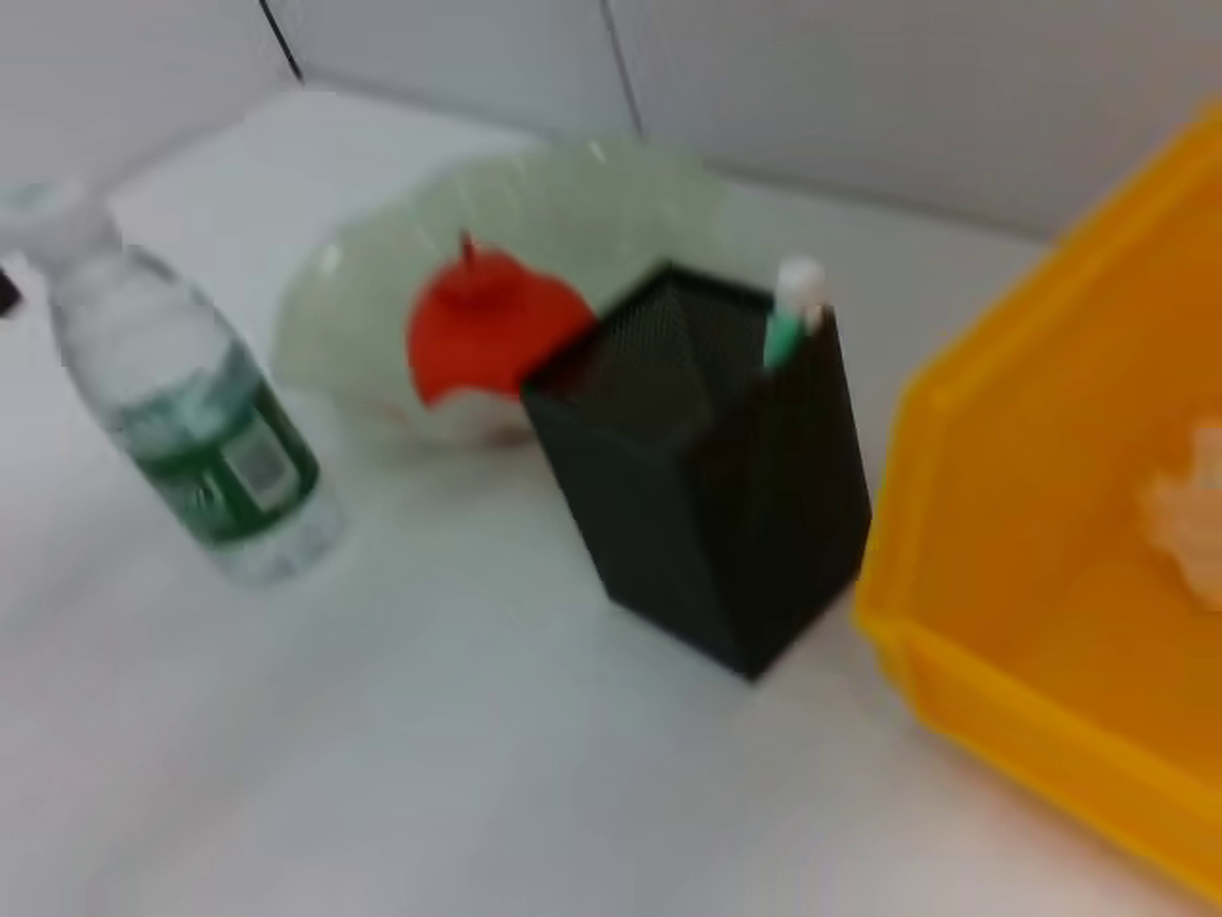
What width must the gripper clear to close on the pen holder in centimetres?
9.7 cm
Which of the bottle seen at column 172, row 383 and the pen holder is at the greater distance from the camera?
the bottle
